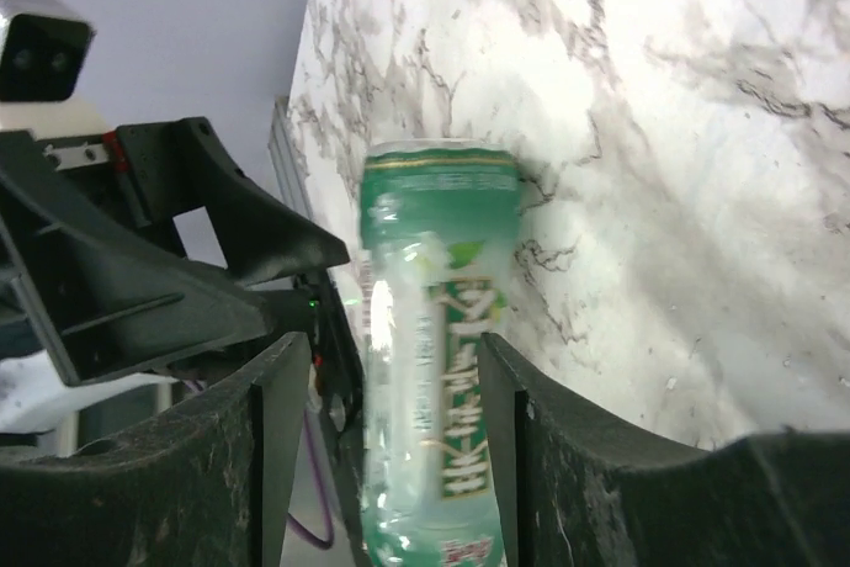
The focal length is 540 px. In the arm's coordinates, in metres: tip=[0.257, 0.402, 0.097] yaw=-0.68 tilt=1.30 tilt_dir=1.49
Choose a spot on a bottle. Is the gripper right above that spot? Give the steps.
Bottle: at (439, 184)
Going straight down, the gripper lands at: (605, 330)
Error right in the image ~ -0.029 m
Error up in the image ~ 0.053 m
Image right, in the arm's axes = (cos(yaw), sin(yaw)) = (cos(-0.68), sin(-0.68)) = (0.778, -0.629)
Image up, in the arm's axes = (-sin(yaw), cos(yaw)) = (0.629, 0.778)
Move = error right * image right + error up * image up = -0.029 * (0.778, -0.629) + 0.053 * (0.629, 0.778) = (0.011, 0.059) m
Goal = tip + move = (0.257, 0.402) + (0.011, 0.059) = (0.268, 0.461) m
Length of the move = sqrt(0.011**2 + 0.059**2) = 0.060 m
Lined up (within 0.02 m)? 0.060 >= 0.02, so no
